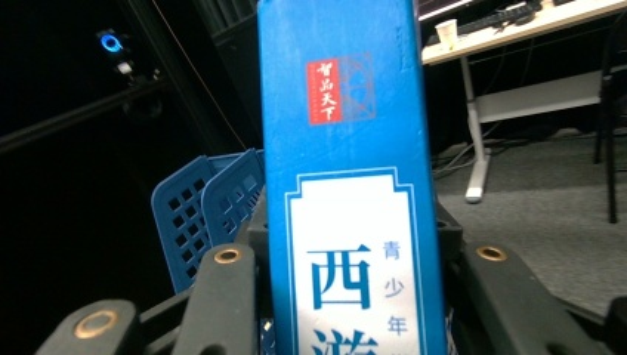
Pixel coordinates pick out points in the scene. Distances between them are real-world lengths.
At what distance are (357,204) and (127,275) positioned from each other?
154.9 cm

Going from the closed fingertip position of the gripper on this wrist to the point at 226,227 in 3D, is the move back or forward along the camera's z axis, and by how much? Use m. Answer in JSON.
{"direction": "forward", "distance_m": 0.180}

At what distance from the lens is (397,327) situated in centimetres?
6.7

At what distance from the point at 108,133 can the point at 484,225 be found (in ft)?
5.429

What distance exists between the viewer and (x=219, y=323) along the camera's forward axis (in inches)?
2.17

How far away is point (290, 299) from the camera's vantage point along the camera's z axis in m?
0.071

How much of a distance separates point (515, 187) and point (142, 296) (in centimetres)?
182.7

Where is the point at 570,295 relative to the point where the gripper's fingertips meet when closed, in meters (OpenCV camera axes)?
(0.824, 0.376, 0.921)

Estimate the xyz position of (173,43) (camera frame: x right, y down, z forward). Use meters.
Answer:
(-0.646, -0.620, 1.484)

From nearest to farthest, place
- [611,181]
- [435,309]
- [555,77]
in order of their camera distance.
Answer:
1. [435,309]
2. [611,181]
3. [555,77]

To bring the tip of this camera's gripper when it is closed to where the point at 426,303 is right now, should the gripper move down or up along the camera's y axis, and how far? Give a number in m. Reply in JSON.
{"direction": "down", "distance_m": 0.020}

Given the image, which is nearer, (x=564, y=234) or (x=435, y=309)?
(x=435, y=309)

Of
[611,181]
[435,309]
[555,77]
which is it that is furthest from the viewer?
[555,77]

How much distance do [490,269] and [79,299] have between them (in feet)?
4.958

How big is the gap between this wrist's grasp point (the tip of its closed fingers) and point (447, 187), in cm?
185.5

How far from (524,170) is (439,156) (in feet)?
1.564

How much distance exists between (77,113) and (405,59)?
57.22 inches

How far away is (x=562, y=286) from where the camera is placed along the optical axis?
106.8 centimetres

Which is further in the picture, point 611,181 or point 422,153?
point 611,181

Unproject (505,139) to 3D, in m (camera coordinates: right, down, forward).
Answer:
(1.171, -0.228, 1.949)

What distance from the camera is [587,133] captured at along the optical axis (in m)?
1.751

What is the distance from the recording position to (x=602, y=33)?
4.826 ft

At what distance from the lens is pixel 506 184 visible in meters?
1.636

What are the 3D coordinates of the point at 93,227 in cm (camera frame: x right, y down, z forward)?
(-84.8, 19.3, 123.6)

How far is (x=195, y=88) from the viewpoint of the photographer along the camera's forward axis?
157.2cm

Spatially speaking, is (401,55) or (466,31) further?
(466,31)

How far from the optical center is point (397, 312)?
0.220 ft
